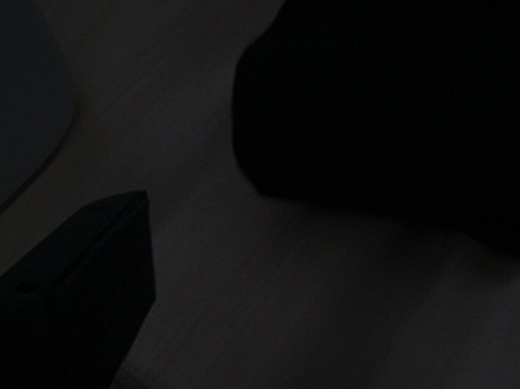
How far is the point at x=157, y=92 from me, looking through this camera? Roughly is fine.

0.19 meters.

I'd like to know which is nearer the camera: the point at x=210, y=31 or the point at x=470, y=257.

The point at x=470, y=257.

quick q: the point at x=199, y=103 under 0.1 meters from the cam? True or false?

False.

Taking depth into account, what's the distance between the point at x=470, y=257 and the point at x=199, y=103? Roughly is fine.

0.11 meters.

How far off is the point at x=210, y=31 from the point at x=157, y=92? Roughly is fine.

0.03 meters.

